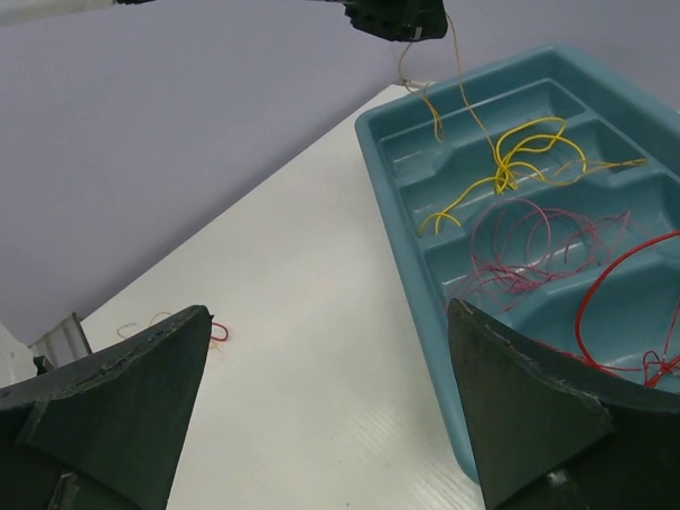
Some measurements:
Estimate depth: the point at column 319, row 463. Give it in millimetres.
395 millimeters.
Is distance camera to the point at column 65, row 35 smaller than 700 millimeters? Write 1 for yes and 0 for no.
1
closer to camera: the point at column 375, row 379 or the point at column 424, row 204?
The point at column 375, row 379.
